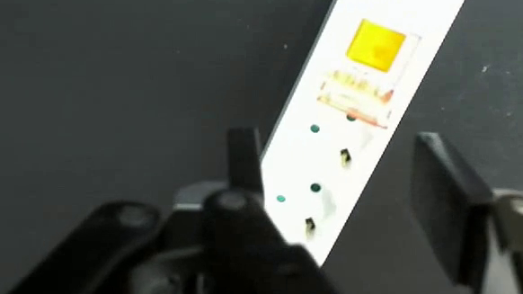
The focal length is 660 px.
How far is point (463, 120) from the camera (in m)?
0.341
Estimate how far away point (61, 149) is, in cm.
38.5
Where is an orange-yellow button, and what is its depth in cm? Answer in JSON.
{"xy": [377, 41], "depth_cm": 29.8}
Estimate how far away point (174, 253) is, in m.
0.118
